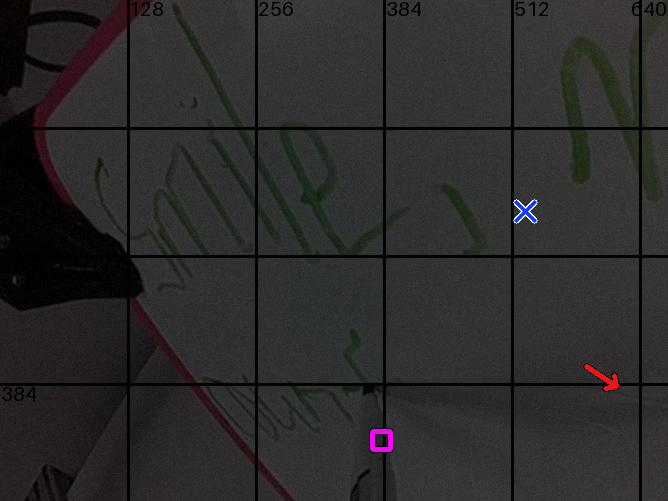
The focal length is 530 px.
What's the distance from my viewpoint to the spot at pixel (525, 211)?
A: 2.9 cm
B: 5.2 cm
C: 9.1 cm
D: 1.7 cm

C

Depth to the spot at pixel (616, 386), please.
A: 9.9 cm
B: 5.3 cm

A

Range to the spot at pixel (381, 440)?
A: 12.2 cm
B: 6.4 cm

A

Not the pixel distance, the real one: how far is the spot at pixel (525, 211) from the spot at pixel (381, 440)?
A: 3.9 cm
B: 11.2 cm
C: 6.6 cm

C

